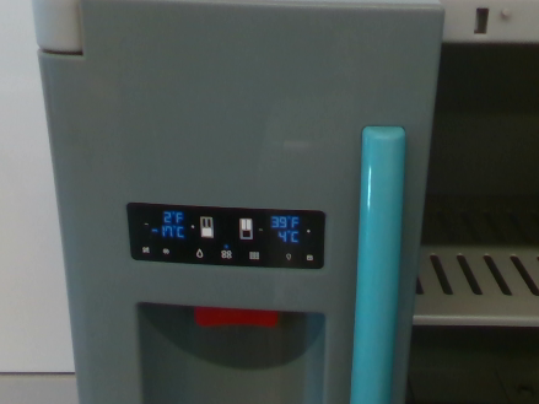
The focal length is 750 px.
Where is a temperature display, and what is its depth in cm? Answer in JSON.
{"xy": [225, 235], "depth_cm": 33.3}
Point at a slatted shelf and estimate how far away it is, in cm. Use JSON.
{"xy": [522, 283], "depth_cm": 45.0}
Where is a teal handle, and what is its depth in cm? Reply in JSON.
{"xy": [381, 301], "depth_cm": 32.3}
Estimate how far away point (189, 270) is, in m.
0.341
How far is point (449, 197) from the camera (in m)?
0.562
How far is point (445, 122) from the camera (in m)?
0.540
